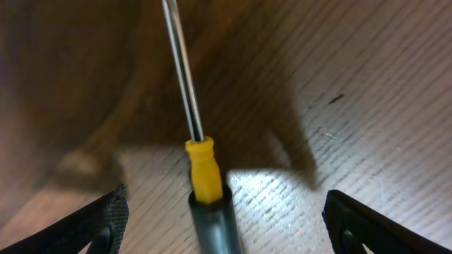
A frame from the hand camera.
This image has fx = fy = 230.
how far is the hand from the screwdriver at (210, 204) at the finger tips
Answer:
10 mm.
